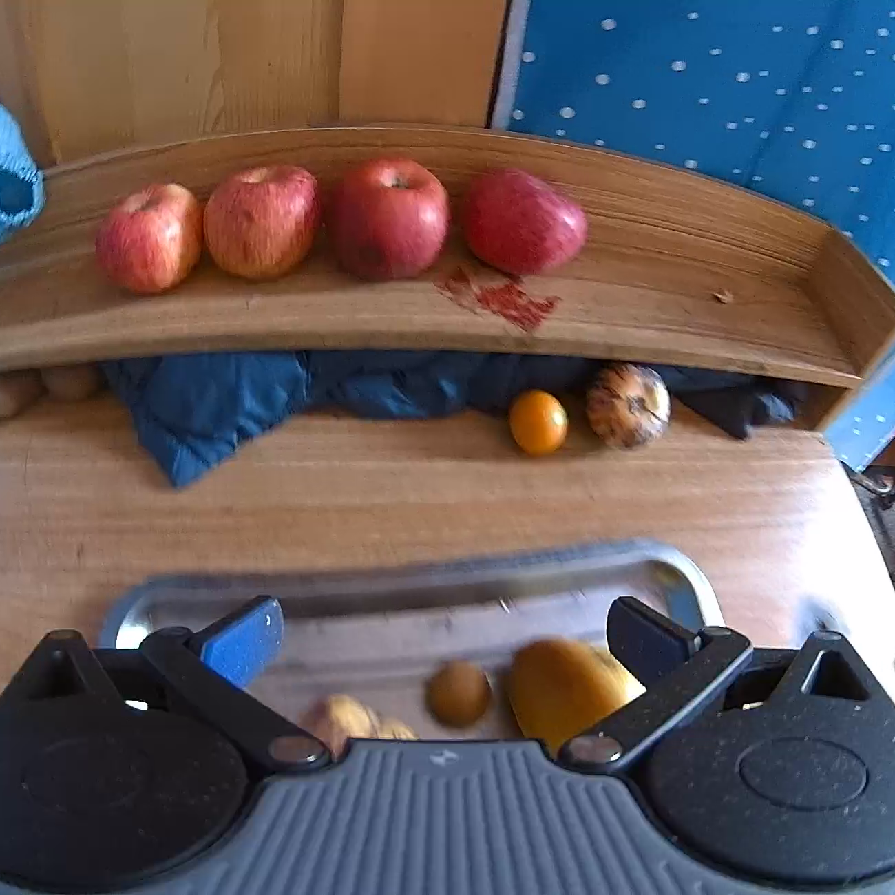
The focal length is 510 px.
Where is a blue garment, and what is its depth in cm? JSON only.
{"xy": [710, 104], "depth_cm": 22.4}
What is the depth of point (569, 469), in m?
0.29
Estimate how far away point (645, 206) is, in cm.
28.7
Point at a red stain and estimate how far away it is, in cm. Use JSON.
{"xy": [503, 299], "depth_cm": 26.4}
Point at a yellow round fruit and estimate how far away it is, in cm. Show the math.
Position in the image: (538, 418)
Edge pixels: (530, 390), (546, 453)
Span in the image = √((546 − 530)² + (453 − 390)²) = 65 px
Actual span ≈ 3.6 cm
Distance = focal length × actual span / span in the image = 510 × 3.6 / 65 = 28.2 cm
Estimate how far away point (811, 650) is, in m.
0.08
